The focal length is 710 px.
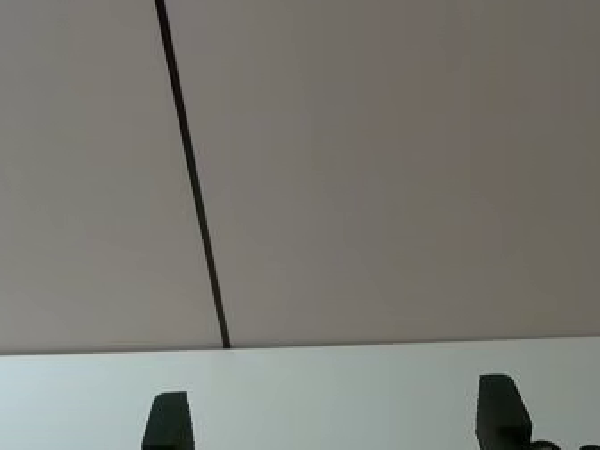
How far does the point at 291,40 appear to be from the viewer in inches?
12.08

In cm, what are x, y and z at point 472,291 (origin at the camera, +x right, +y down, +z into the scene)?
(10.0, 3.9, 40.6)

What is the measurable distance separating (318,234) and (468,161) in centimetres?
9.0

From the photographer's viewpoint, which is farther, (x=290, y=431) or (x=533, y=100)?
(x=290, y=431)

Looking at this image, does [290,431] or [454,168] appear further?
[290,431]

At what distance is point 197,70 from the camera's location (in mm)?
319

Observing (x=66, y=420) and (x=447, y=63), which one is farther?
(x=66, y=420)

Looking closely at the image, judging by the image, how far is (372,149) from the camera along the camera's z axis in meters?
0.343

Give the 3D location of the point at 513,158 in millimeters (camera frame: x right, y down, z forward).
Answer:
(105, -33, 343)

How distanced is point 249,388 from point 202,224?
10.7 centimetres

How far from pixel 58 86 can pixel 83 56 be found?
0.022m

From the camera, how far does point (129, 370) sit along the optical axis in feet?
1.432

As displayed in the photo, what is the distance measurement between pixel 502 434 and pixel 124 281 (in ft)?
0.988

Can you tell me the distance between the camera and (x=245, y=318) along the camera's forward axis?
42.9 cm

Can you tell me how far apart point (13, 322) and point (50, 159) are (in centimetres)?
13.5

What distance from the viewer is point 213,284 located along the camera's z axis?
41.2 centimetres

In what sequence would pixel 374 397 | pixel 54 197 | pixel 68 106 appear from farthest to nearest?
pixel 374 397
pixel 54 197
pixel 68 106

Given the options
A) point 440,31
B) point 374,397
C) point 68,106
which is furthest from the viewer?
point 374,397

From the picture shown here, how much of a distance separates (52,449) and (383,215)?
0.746ft

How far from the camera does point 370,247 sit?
38.7cm

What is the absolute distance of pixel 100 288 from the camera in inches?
16.42

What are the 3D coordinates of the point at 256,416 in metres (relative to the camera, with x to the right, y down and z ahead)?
(-0.025, 0.109, 0.407)

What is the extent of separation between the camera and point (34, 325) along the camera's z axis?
0.441 meters
